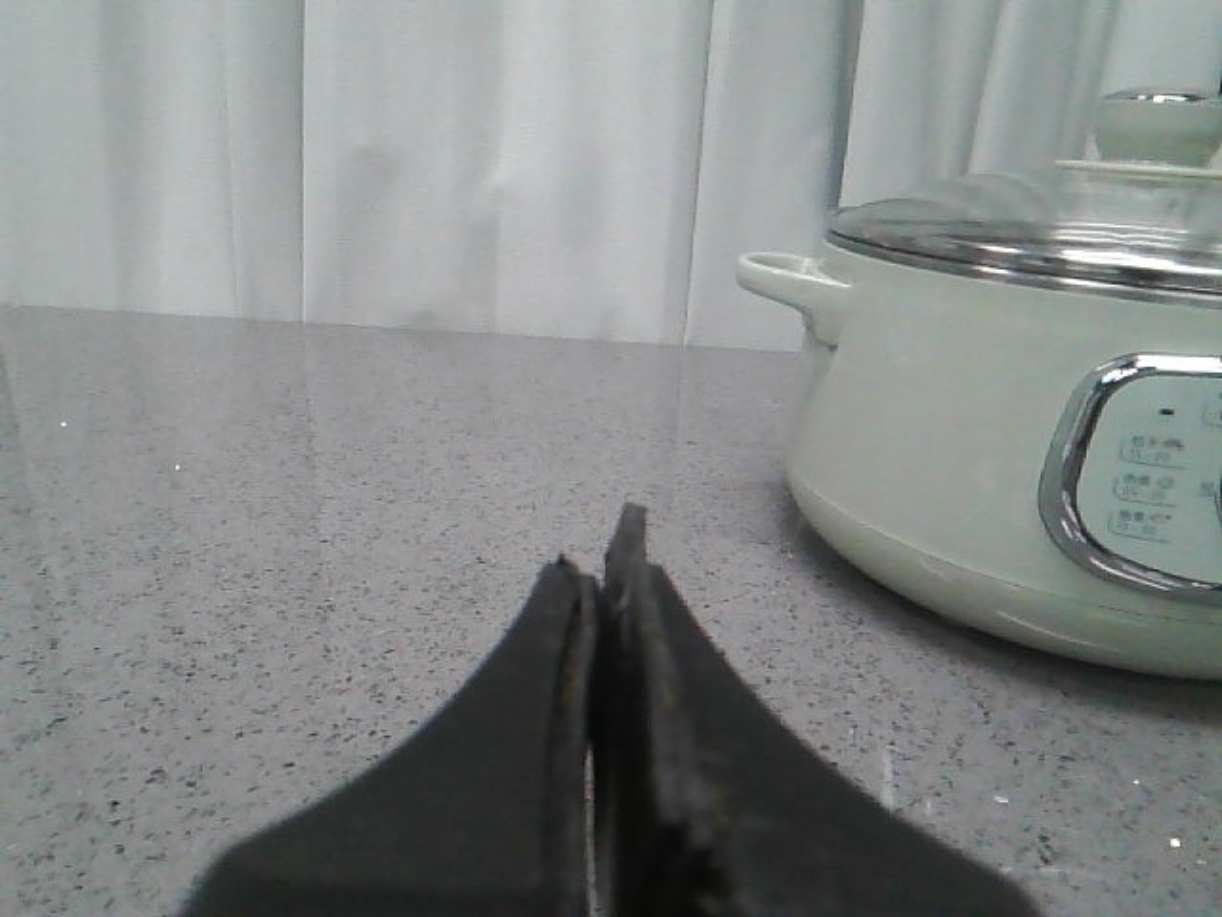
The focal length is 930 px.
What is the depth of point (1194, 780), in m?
0.27
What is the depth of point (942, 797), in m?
0.26
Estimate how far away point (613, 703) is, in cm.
10.8
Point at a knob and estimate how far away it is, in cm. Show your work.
Location: (1156, 125)
Opposite edges: (1155, 161), (1161, 93)
Apparent size = √((1161 - 1155)² + (161 - 93)²) = 68 px
Physical size ≈ 2.4 cm
Depth = focal length × physical size / apparent size = 930 × 2.4 / 68 = 32.8 cm
